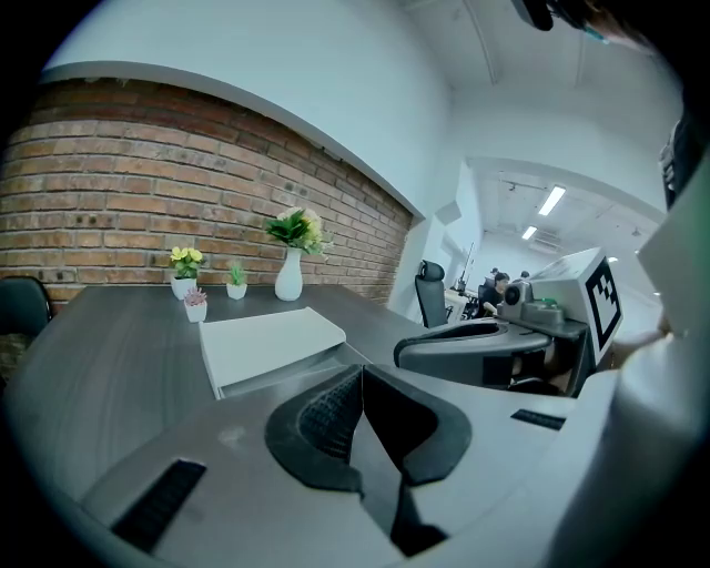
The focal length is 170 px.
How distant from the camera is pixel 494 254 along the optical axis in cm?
361.4

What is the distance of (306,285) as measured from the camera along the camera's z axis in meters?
0.848

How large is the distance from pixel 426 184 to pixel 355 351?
1431mm

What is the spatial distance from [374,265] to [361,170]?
2.197 feet

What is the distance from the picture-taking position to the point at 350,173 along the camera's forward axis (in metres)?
0.816

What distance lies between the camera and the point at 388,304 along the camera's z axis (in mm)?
1589

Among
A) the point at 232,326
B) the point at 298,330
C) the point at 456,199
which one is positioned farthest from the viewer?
the point at 456,199

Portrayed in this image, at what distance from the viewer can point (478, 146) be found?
106.3 centimetres

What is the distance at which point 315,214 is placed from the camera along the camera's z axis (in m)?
0.579

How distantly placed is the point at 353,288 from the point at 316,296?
0.454 m

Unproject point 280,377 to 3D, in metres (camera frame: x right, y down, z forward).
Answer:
(-0.132, 0.160, 0.249)

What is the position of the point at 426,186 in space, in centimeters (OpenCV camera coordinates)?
(57.4, -81.6, 122.4)

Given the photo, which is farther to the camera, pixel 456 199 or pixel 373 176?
pixel 456 199

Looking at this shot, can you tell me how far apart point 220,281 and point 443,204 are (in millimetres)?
1592

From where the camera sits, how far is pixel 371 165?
0.740 m

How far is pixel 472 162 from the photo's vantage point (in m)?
1.202

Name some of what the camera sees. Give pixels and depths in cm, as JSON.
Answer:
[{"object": "lid", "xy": [271, 342], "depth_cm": 25.2}]
